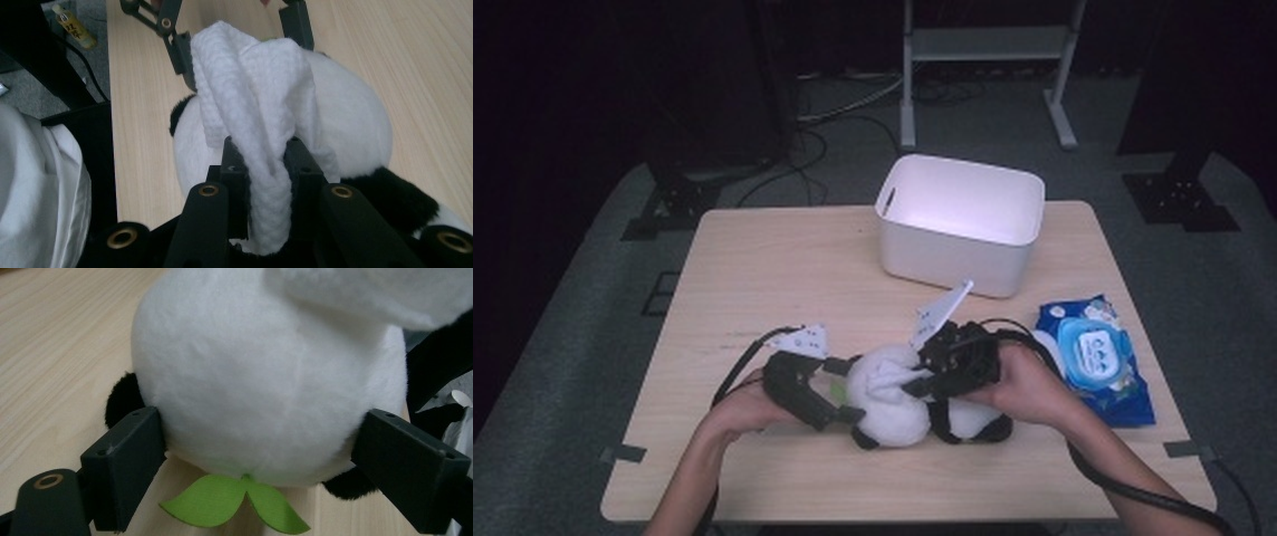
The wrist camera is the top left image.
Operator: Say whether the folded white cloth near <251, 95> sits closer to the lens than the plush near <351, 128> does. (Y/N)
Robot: Y
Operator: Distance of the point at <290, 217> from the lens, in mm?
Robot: 80 mm
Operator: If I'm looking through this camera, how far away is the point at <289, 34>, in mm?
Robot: 188 mm
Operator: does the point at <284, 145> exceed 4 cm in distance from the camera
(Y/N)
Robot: Y
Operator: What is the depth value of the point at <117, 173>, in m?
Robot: 0.227 m
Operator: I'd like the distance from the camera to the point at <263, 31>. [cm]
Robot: 27.1 cm
